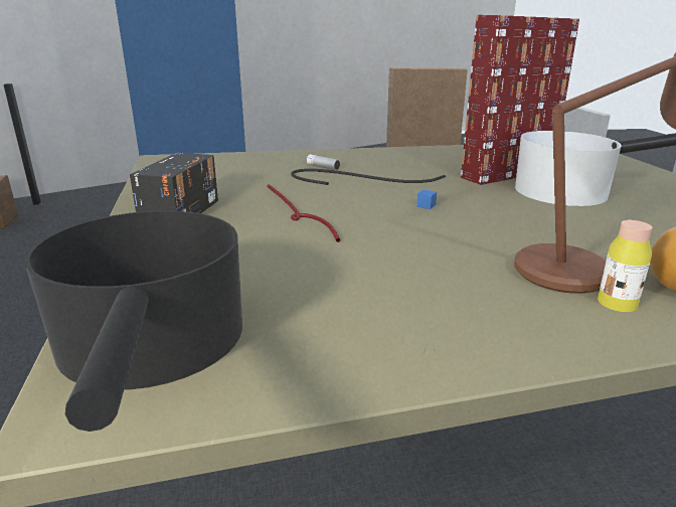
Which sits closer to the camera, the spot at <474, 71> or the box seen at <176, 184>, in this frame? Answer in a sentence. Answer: Between the spot at <474, 71> and the box seen at <176, 184>, the one closer to the camera is the box seen at <176, 184>.
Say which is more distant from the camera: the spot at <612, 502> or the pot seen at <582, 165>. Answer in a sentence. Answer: Between the spot at <612, 502> and the pot seen at <582, 165>, the more distant from the lens is the spot at <612, 502>.
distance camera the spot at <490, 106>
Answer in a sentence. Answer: The spot at <490, 106> sits 919 millimeters from the camera.
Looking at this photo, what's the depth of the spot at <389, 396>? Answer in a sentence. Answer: The spot at <389, 396> has a depth from the camera of 430 millimeters.
